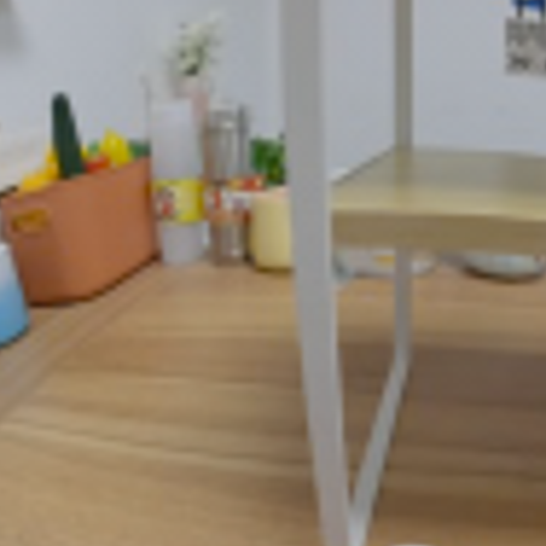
Determine the distance from the point at x=514, y=31 to the point at x=206, y=473. Use cm. No need to be exact. Return JSON.
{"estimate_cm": 188}

Determine the distance from the point at x=275, y=258 to the point at x=543, y=200. Use cm. No need to be exact. Return JSON.
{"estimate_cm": 45}

Determine the distance from the point at x=66, y=72 to the point at x=252, y=43. Use cm. No need to be exact. Return JSON.
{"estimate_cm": 100}

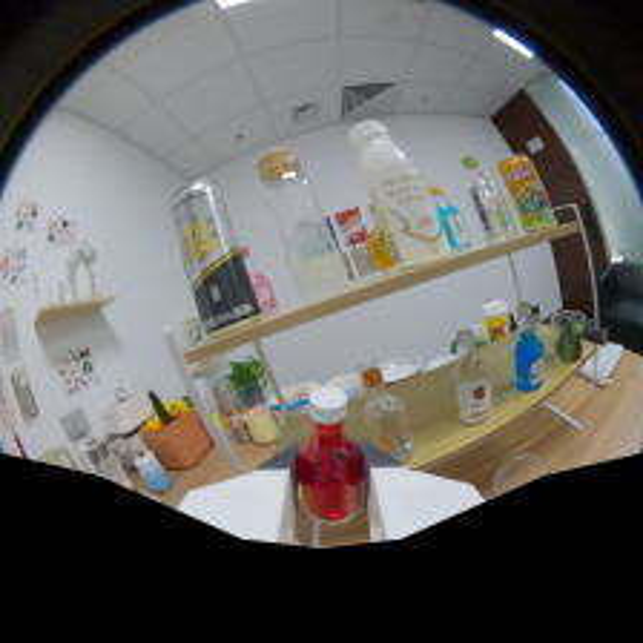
Determine the distance from the point at x=360, y=205 to the point at x=357, y=400. Use cm. No need to be exact. Return JSON.
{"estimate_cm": 190}

Determine the distance from the point at x=225, y=523 to the point at x=259, y=199. Use cm. No need to be exact. Return JSON.
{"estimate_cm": 224}

Determine the distance from the point at x=314, y=463 to the point at x=142, y=411. Use cm. No need to be exact. Return JSON.
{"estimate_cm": 80}

